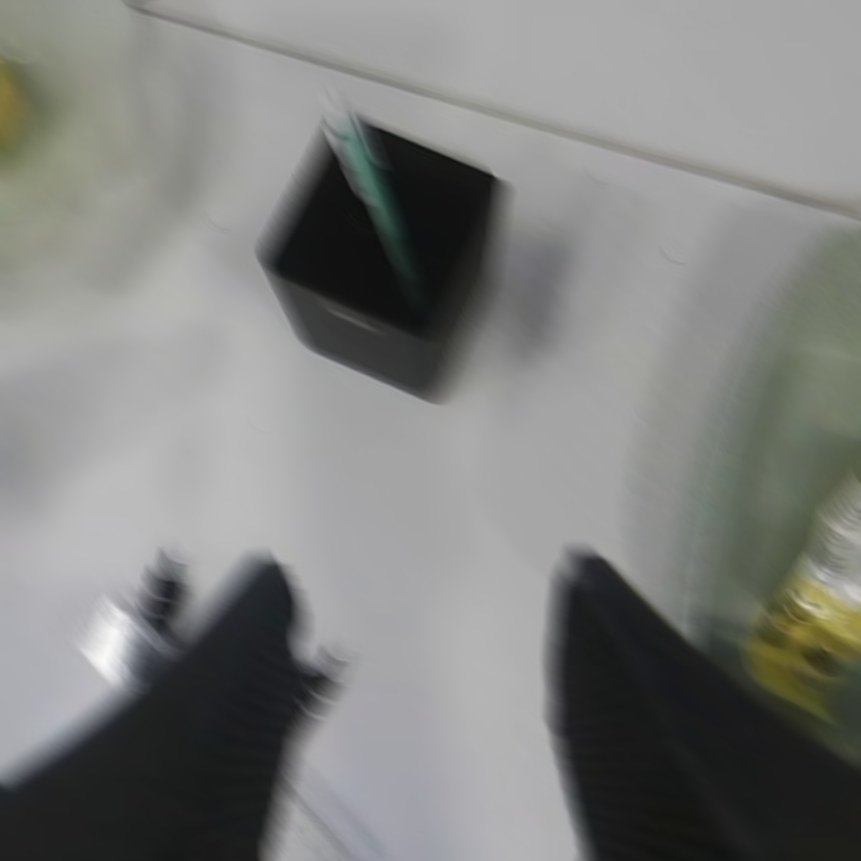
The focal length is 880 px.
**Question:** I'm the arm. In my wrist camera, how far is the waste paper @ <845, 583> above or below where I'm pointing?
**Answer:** Down by 6.1 in

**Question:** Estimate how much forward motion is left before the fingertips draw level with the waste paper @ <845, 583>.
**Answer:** 8.1 in

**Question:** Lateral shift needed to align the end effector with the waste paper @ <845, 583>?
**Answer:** Right by 7.3 in

